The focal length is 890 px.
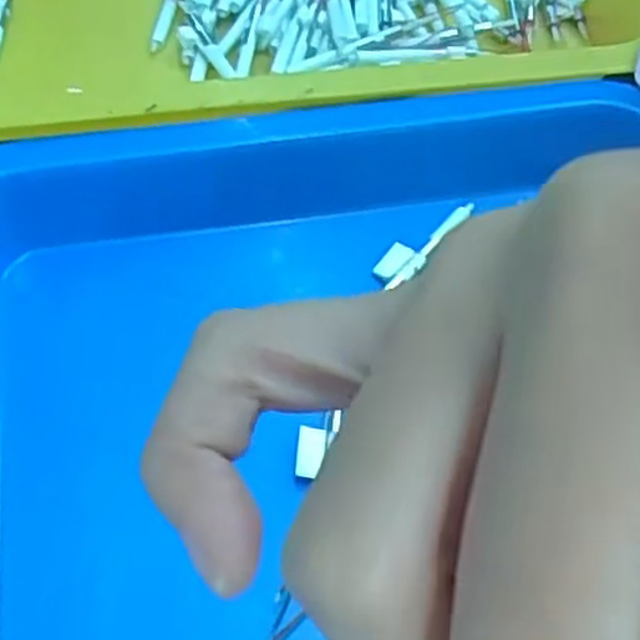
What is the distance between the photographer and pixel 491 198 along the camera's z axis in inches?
12.41

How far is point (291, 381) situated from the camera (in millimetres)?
119

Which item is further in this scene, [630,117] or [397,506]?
[630,117]

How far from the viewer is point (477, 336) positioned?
0.311 ft

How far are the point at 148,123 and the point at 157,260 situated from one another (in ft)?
0.151

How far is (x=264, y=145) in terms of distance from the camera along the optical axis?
289mm

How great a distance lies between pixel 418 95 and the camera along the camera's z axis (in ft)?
0.998

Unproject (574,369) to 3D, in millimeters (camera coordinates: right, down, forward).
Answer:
(23, 4, 83)

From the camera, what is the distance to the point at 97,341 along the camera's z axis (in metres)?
0.289

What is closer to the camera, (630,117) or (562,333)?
(562,333)

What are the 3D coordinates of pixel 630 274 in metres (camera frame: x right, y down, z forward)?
(0.029, -0.004, 0.083)

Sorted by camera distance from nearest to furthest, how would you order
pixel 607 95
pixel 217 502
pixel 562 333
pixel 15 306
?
pixel 562 333 → pixel 217 502 → pixel 15 306 → pixel 607 95

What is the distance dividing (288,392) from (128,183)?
0.185m

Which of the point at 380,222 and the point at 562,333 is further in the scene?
the point at 380,222

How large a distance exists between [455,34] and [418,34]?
0.56 inches

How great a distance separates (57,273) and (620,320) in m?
0.234

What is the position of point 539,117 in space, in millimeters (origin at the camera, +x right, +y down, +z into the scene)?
(75, -69, 302)

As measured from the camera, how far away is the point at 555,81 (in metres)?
0.311

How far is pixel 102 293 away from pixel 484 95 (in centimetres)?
14.6

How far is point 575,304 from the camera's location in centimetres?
8.4

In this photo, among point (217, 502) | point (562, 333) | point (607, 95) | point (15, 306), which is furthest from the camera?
point (607, 95)

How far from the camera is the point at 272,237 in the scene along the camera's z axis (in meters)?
0.309
